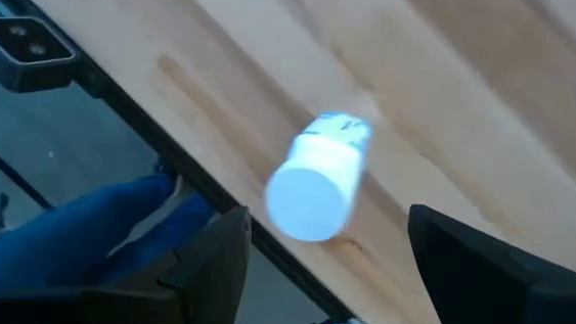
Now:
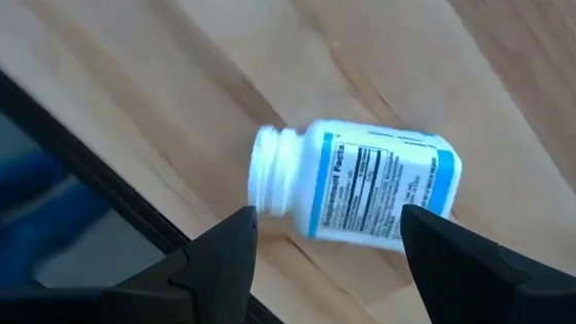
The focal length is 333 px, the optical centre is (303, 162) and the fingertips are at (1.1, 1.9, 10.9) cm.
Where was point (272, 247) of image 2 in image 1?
[341, 250]
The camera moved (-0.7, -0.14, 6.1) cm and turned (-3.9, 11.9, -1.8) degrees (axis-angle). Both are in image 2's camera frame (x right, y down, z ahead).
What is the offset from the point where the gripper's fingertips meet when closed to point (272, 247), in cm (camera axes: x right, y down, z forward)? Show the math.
Match in image 1: (341, 250)
Lens distortion: small
With the camera's turn undone = (341, 250) rotated by (3.9, -11.9, 1.8) degrees = (269, 226)
Disparity in y = 226 - 247 = -21 px
Pixels from centre = 226 - 162 = 64 px
Depth = (focal length * move down - pixels from centre * move ahead) / disparity = (333 * (-0.14) - 64 * 6.1) / (-21) = (-46.62 - 390.4) / (-21) = -437.02 / (-21) = 20.8 cm
Right of the camera = (x - centre x) * depth / focal length = (272 - 303) * 20.8 / 333 = -1.9 cm
Down from the camera = (y - centre y) * depth / focal length = (247 - 162) * 20.8 / 333 = 5.3 cm
Offset = (right, down, depth) - fingertips = (-1.9, 5.3, 20.8) - (1.1, 1.9, 10.9) = (-3.0, 3.4, 9.9) cm
Would closing now pinch that exact spot? no
